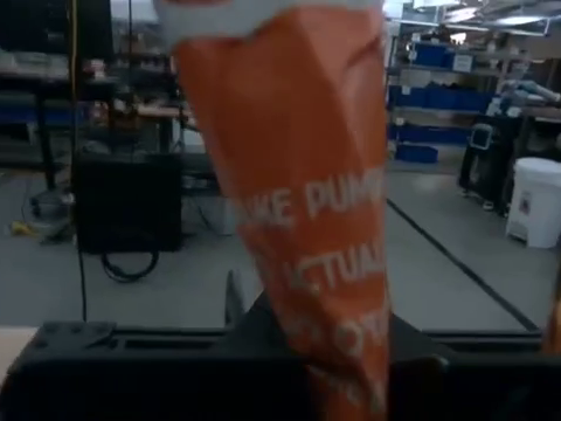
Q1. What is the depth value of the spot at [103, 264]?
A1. ~2.07 m.

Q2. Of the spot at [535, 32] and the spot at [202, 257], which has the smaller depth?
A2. The spot at [202, 257].

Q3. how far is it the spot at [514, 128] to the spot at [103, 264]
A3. ~3.73 m.

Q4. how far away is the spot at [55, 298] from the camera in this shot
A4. ~1.76 m.

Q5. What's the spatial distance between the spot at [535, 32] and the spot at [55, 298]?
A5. ~5.16 m.

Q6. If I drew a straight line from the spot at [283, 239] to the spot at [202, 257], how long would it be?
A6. ~2.25 m.

